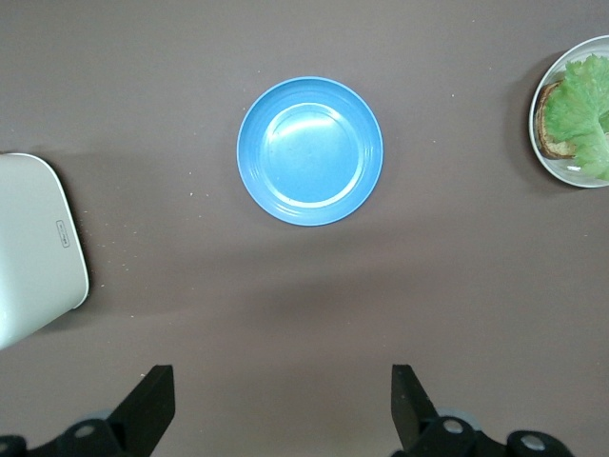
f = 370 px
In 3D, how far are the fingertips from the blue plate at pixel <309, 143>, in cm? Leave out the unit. 39.4
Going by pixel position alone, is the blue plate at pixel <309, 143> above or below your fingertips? above
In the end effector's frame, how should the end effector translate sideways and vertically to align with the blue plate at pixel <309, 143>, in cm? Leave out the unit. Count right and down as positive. (1.3, -15.5)
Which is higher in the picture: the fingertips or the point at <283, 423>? the fingertips
